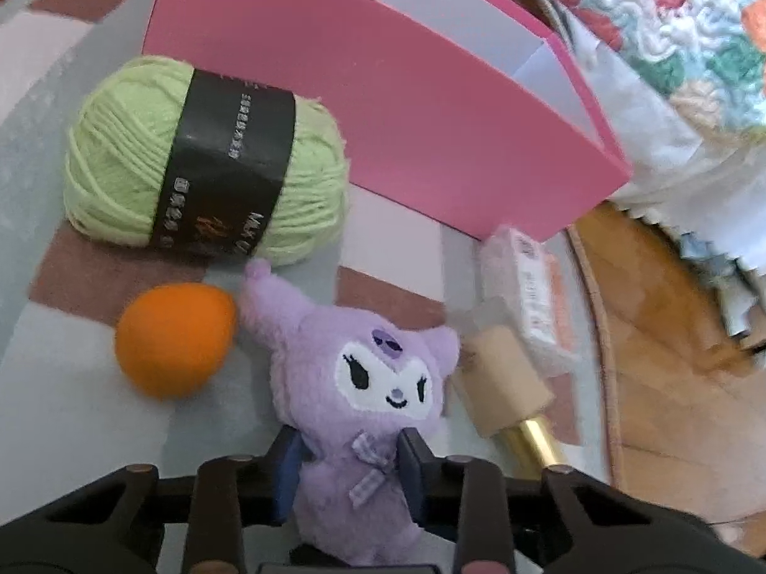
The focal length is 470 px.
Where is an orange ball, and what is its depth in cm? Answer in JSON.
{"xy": [177, 339], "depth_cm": 14.8}
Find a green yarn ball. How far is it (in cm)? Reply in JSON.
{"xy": [205, 165], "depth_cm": 14.7}
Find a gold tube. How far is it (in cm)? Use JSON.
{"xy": [503, 395], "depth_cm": 22.1}
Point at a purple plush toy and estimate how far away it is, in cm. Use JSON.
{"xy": [373, 395], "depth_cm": 14.5}
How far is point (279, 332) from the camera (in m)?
0.159
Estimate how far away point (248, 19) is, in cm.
17.3
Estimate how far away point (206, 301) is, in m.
0.157
